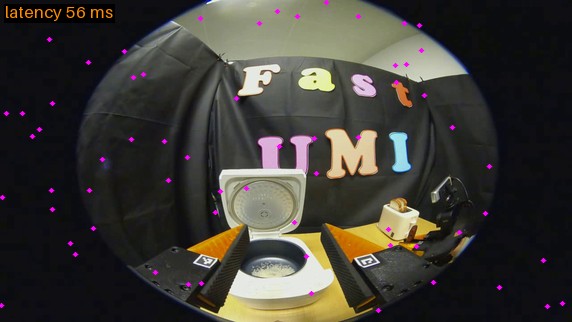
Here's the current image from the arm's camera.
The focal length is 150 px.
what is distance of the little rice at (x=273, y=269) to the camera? Roughly 12.8 in.
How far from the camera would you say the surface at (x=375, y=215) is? Depth: 28.1 in.
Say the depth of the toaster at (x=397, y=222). 16.5 in or so.
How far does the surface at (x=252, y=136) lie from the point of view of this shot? Somewhere near 31.1 in.
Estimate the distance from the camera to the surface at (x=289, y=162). Its depth is about 30.4 in.
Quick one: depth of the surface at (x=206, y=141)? I'd estimate 27.0 in.
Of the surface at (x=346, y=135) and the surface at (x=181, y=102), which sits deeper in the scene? The surface at (x=346, y=135) is more distant.
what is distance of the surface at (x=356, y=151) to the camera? The depth is 28.2 in.
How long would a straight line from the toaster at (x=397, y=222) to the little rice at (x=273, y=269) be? Approximately 21.2 in.
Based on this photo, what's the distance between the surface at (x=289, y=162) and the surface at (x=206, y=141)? They're about 18.8 in apart.
